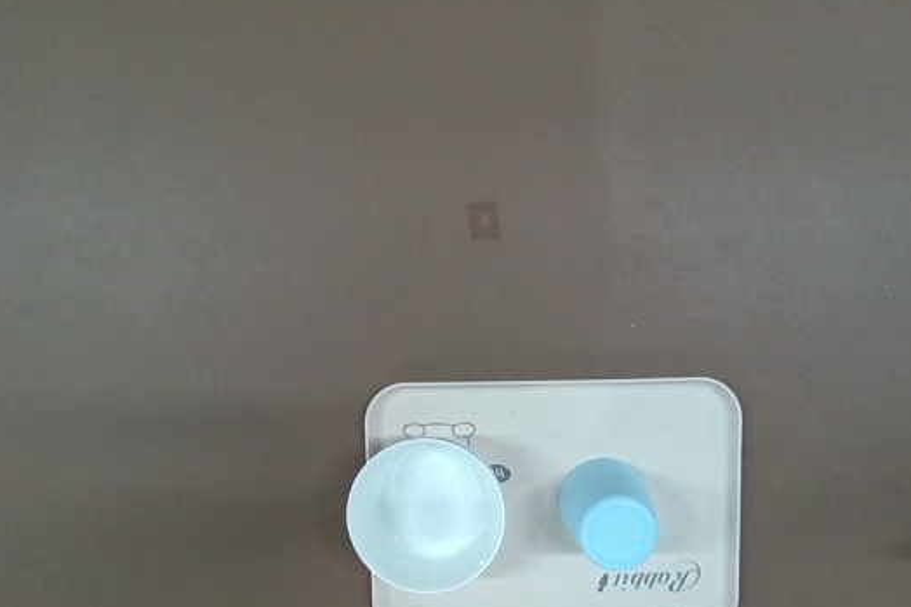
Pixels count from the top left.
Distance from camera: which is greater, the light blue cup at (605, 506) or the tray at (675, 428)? the tray
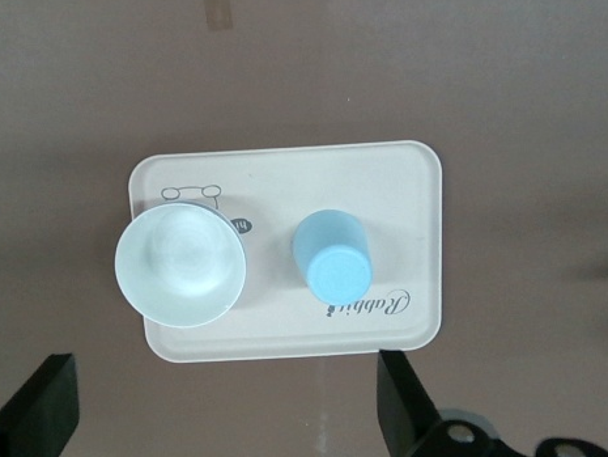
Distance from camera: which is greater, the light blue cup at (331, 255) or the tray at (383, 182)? the tray
